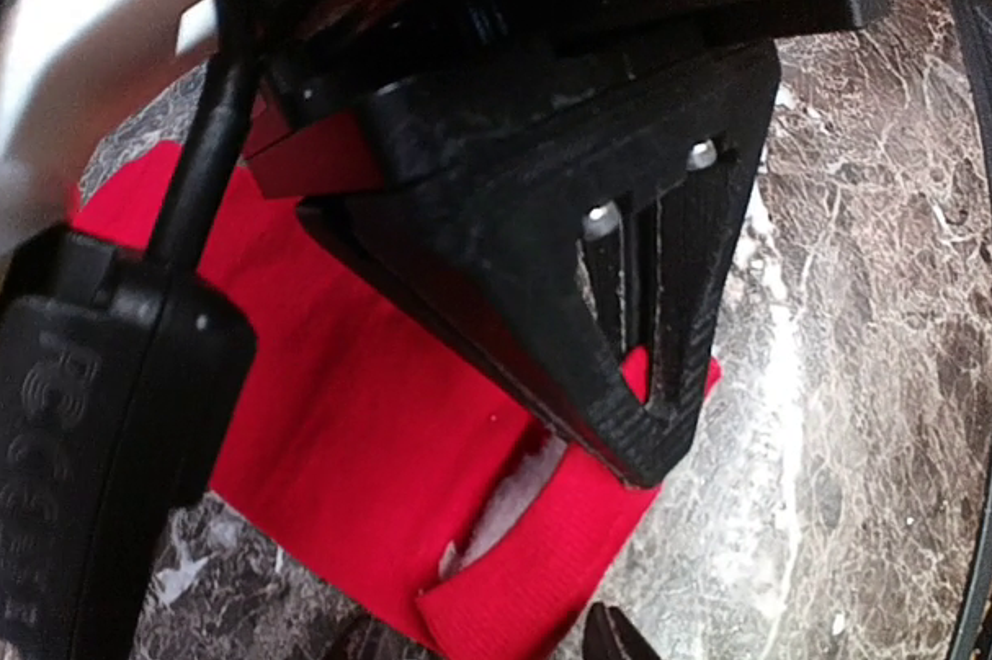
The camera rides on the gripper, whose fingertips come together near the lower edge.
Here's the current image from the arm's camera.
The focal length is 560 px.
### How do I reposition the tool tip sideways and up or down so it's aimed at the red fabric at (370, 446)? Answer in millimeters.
26 to the left / 10 up

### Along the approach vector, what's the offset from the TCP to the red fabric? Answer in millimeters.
44

